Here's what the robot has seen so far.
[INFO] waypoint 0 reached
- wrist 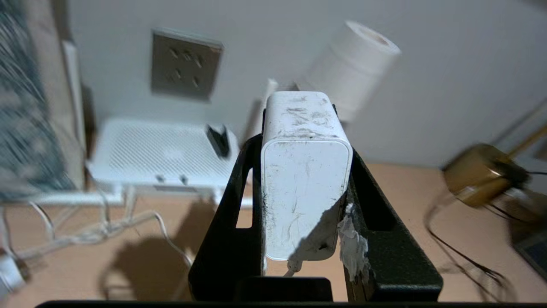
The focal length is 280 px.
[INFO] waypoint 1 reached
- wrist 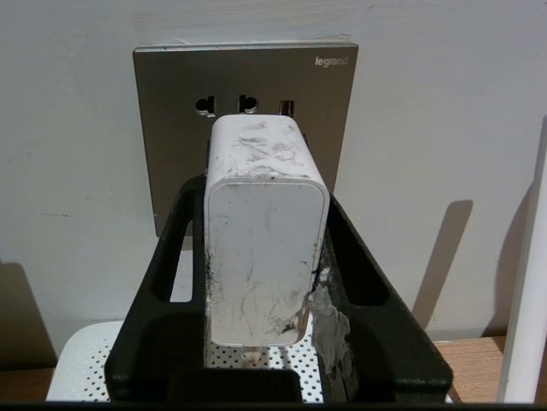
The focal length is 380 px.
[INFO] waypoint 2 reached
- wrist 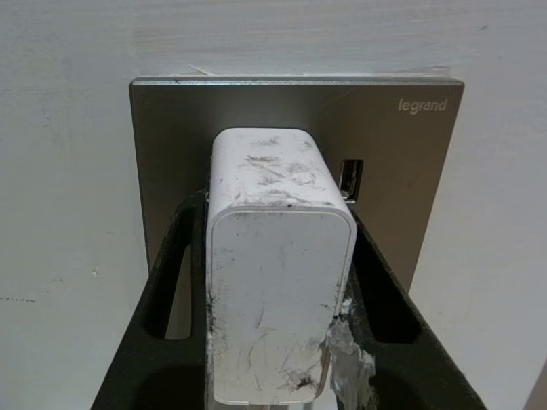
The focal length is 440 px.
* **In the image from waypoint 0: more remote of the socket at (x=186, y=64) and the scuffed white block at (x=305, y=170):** socket
